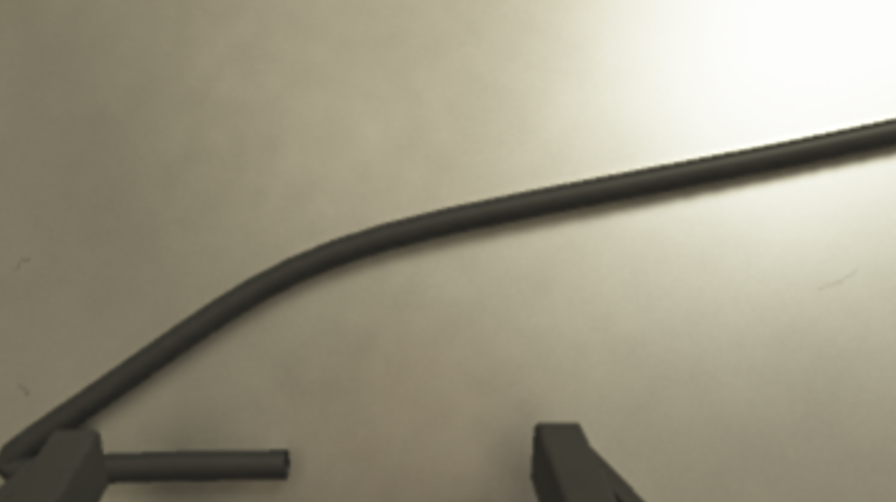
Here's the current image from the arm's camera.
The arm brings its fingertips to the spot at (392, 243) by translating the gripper 1.3 centimeters right, 2.6 centimeters up and 3.7 centimeters forward.
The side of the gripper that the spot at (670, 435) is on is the right.
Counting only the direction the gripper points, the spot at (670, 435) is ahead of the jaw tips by 1.5 centimeters.
